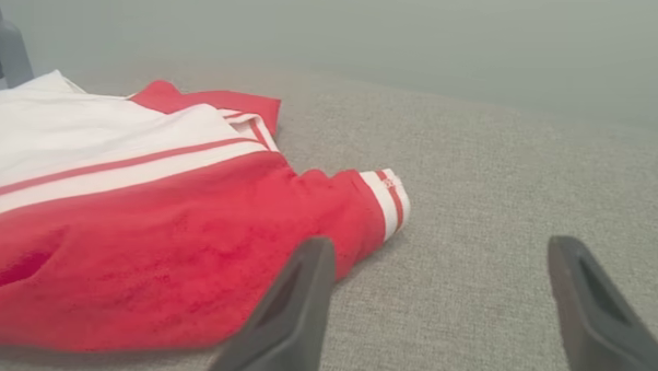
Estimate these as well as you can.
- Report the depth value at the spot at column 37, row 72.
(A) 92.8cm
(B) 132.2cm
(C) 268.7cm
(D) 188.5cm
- (A) 92.8cm
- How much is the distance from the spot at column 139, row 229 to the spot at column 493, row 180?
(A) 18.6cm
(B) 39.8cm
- (A) 18.6cm
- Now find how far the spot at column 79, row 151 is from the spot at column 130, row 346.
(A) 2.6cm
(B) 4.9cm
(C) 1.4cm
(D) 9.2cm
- (D) 9.2cm
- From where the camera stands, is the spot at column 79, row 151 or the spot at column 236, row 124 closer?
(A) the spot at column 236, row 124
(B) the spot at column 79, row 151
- (B) the spot at column 79, row 151
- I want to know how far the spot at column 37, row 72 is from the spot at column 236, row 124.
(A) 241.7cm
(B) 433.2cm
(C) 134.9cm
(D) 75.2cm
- (D) 75.2cm
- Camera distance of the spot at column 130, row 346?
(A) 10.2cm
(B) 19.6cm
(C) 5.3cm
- (B) 19.6cm
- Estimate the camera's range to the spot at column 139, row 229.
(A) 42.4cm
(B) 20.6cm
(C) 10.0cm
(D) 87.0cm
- (B) 20.6cm
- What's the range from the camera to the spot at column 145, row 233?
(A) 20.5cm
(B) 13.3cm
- (A) 20.5cm
